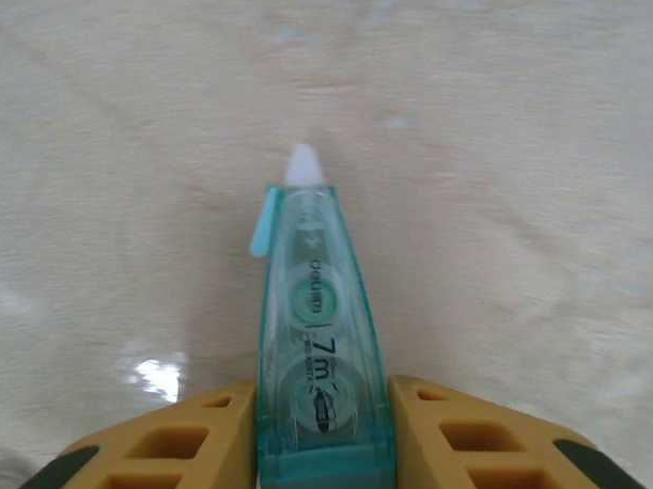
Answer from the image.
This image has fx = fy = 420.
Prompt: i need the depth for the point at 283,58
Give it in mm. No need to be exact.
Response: Maybe 91 millimetres.

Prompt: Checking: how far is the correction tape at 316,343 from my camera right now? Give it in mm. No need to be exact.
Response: About 79 millimetres from the camera.

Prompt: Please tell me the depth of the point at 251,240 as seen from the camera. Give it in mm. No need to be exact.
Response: I'd say 92 millimetres.

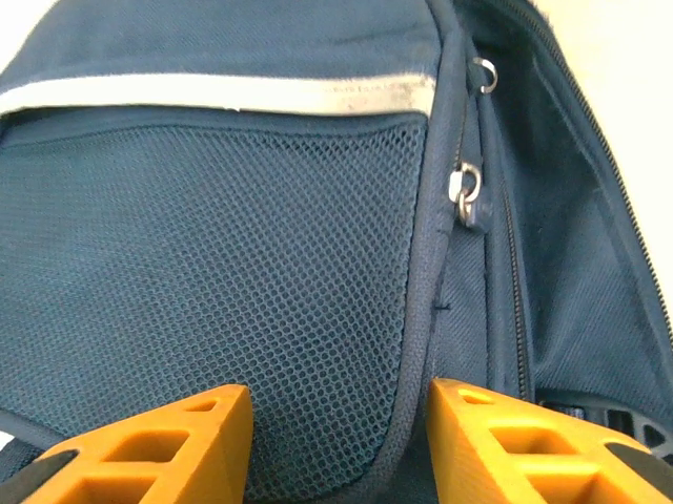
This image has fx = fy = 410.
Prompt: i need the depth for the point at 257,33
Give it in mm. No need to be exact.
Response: Maybe 129 millimetres.

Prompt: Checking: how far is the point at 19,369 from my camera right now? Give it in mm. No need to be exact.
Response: About 121 millimetres from the camera.

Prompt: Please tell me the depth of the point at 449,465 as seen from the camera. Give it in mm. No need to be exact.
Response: I'd say 77 millimetres.

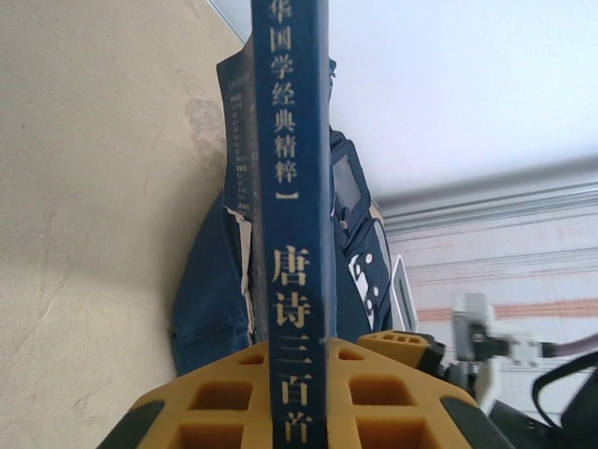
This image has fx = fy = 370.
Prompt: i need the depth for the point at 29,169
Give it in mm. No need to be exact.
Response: Maybe 209 millimetres.

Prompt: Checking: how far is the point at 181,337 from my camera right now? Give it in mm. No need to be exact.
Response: About 276 millimetres from the camera.

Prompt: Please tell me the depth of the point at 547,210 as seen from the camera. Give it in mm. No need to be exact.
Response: I'd say 829 millimetres.

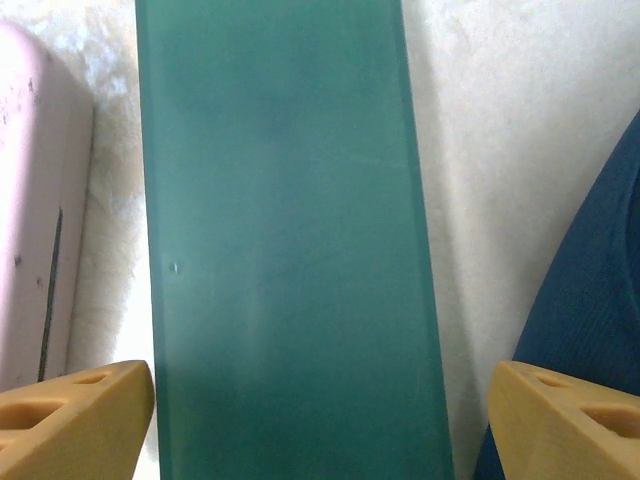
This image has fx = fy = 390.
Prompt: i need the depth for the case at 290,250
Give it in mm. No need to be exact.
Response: Maybe 100 millimetres.

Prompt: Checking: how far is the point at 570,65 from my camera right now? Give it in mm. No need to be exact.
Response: About 125 millimetres from the camera.

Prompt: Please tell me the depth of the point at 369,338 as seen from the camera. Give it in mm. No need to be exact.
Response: I'd say 99 millimetres.

